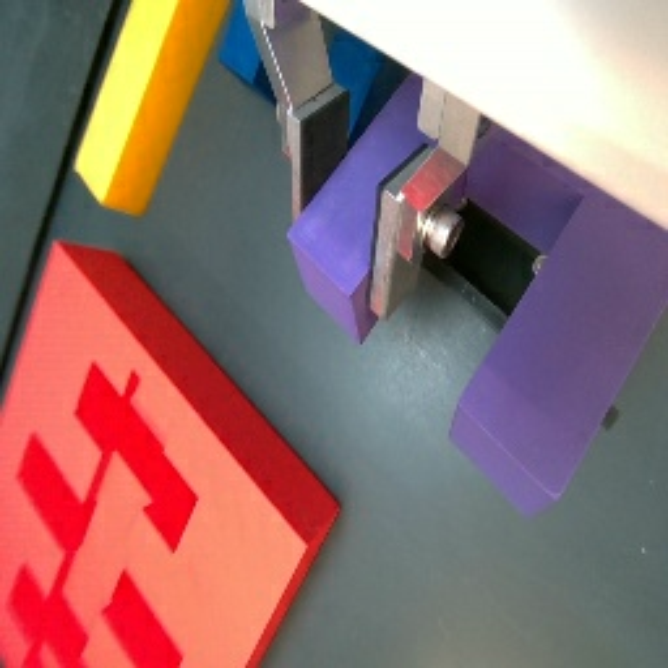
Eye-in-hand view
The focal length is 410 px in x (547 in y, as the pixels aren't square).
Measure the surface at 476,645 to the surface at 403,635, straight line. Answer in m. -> 0.041 m
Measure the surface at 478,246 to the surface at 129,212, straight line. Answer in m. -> 0.249 m
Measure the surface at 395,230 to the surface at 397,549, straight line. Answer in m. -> 0.170 m
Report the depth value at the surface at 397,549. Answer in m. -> 0.244 m
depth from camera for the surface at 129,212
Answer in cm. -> 30.6 cm
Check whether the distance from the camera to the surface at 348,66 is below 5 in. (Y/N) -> N
